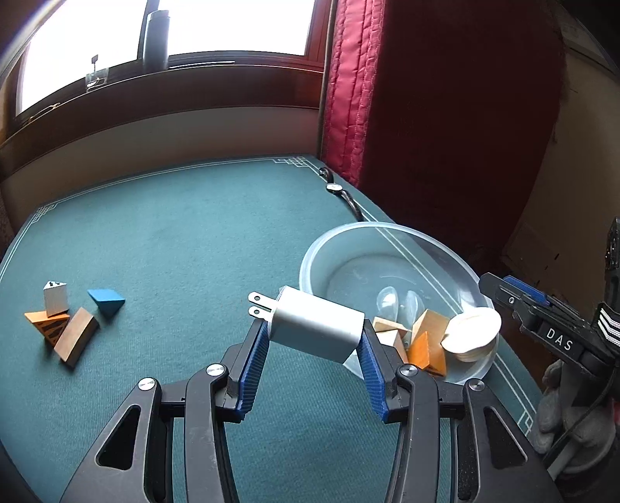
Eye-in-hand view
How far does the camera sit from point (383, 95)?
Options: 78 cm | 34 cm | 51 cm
34 cm
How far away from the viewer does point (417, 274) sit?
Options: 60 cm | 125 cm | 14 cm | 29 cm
29 cm
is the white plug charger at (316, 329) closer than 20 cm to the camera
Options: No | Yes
Yes
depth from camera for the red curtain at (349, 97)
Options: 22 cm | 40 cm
40 cm
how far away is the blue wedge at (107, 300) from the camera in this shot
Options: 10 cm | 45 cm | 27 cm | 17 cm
17 cm
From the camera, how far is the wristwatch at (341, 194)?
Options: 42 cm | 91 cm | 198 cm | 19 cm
42 cm
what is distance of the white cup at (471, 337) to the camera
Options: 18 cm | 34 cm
18 cm
